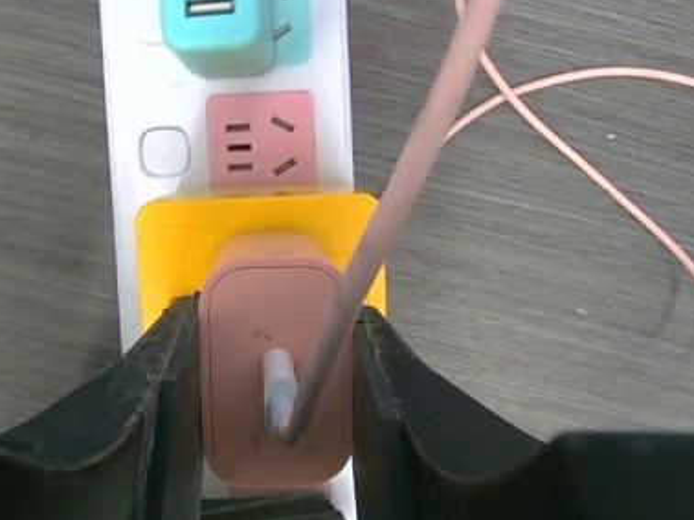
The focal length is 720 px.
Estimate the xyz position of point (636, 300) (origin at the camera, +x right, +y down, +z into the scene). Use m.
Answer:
(0.105, 0.015, 0.271)

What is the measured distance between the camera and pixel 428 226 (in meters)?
0.263

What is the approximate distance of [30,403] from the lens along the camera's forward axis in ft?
0.853

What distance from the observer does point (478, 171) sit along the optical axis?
262mm

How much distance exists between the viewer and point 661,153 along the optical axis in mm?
265

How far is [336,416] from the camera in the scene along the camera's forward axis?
0.131 metres

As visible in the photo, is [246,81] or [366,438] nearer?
[366,438]

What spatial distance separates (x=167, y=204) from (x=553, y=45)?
0.523 ft

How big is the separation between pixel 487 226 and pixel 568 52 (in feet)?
0.224

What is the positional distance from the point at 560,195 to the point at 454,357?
0.230 ft

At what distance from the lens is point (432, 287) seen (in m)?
0.265

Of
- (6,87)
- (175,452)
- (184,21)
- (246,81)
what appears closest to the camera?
(175,452)

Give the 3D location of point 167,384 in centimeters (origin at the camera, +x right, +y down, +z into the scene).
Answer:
(-2.4, 1.7, 9.6)

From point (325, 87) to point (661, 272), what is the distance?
0.143 meters

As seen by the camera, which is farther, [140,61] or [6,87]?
[6,87]

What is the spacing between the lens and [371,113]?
25.7cm

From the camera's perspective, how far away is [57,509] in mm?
49

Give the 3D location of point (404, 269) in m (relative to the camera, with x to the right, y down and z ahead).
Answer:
(0.021, 0.003, 0.264)

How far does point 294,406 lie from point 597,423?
0.622ft

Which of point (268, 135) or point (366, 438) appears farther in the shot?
point (268, 135)

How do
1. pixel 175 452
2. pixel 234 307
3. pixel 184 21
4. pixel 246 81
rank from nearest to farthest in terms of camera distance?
pixel 175 452 < pixel 234 307 < pixel 184 21 < pixel 246 81

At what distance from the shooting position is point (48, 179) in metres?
0.252

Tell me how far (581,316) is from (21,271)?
205mm
